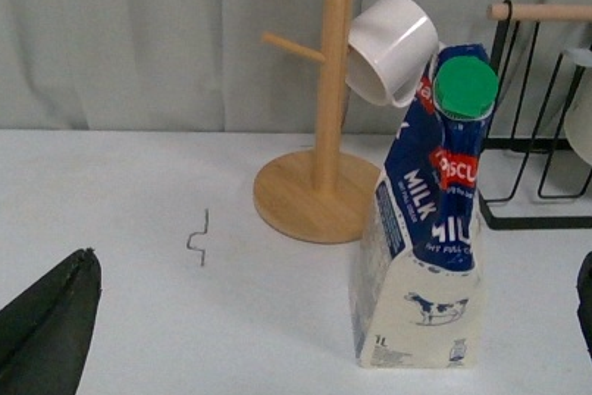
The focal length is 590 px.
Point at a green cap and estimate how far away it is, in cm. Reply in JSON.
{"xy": [466, 80], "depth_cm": 29.1}
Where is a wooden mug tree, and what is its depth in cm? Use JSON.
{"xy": [312, 193], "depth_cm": 51.8}
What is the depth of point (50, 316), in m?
0.08
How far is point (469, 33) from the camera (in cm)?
54.6
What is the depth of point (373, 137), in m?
0.63
